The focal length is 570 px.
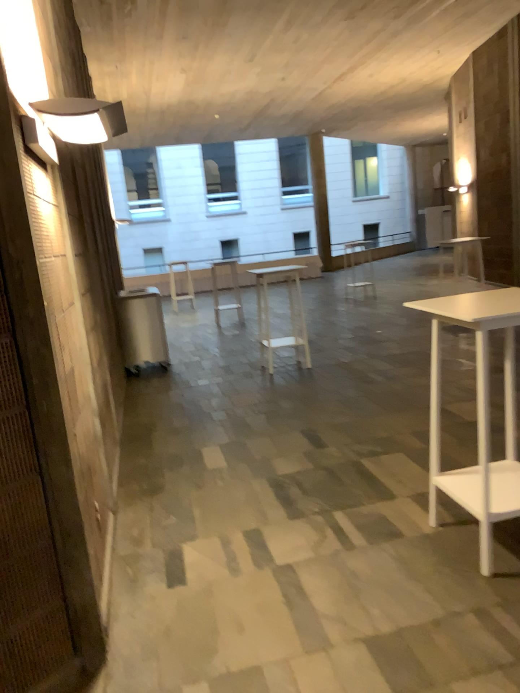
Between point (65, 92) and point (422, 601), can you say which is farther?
point (65, 92)

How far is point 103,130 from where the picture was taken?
102 inches

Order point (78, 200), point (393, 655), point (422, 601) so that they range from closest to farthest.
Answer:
point (393, 655)
point (422, 601)
point (78, 200)

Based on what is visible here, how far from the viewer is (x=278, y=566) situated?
2.78 metres

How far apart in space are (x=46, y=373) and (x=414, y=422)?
3.13 meters

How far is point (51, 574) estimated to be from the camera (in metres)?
2.12

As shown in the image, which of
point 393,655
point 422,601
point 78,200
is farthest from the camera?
point 78,200

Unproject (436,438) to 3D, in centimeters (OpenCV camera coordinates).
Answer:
(97, 54, 314)

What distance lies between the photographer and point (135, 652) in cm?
229

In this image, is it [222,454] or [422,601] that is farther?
[222,454]

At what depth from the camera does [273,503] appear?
135 inches

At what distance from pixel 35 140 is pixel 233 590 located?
81.7 inches

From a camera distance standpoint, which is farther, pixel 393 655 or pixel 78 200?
pixel 78 200

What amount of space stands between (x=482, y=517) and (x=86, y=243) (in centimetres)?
328

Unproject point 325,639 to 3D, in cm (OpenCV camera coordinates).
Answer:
(26, 118, 225)

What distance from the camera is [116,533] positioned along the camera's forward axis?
10.5 feet

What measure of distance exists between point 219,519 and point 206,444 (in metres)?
1.25

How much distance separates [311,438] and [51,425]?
2.62m

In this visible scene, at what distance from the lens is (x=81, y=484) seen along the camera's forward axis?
2.40m

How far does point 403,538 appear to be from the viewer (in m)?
2.88

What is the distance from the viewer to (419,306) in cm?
268

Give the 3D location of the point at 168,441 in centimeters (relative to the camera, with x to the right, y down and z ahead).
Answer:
(-73, 83, 463)

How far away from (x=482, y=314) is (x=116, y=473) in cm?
269
